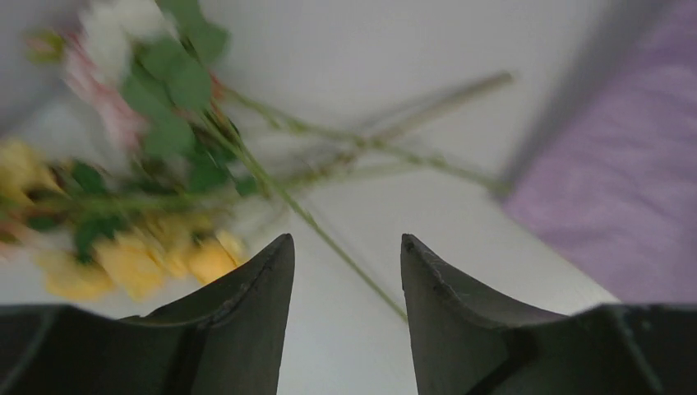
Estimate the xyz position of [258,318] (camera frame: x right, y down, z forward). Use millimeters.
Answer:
(-23, 30, 88)

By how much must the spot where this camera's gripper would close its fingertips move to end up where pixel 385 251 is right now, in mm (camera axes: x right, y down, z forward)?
(35, 31, 177)

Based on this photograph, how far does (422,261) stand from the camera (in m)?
0.109

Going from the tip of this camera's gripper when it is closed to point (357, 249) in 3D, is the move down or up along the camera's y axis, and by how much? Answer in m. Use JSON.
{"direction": "down", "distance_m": 0.030}

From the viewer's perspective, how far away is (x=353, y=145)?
331 mm

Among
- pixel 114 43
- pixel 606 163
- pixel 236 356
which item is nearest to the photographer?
pixel 236 356

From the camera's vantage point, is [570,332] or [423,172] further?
[423,172]

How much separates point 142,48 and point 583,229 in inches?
15.34

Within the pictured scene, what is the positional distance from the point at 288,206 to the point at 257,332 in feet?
0.822

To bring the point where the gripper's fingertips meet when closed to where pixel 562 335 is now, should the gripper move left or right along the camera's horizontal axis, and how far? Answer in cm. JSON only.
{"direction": "right", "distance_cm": 2.6}

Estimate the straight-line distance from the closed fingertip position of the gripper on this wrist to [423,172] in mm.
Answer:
193

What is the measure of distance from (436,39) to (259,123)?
184mm

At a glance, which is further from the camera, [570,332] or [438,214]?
[438,214]

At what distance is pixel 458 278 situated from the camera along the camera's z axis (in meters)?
0.096

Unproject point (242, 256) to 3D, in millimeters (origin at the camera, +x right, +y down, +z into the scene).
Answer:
(-100, 53, 327)

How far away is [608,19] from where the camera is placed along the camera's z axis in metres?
0.313

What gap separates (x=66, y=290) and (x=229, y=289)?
315 mm

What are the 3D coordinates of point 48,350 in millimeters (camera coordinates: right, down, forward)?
(-28, 14, 32)

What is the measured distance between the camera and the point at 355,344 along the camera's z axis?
0.328 meters

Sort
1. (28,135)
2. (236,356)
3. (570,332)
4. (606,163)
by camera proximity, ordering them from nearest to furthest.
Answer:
(570,332) → (236,356) → (606,163) → (28,135)

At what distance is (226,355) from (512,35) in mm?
354

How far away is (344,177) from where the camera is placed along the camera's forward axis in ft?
1.087

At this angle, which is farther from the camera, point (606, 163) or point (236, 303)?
point (606, 163)

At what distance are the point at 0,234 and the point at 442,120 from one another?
0.397 m

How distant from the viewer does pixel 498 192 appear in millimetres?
318

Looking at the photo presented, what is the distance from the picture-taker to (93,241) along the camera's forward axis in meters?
0.306

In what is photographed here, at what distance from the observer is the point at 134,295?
12.53 inches
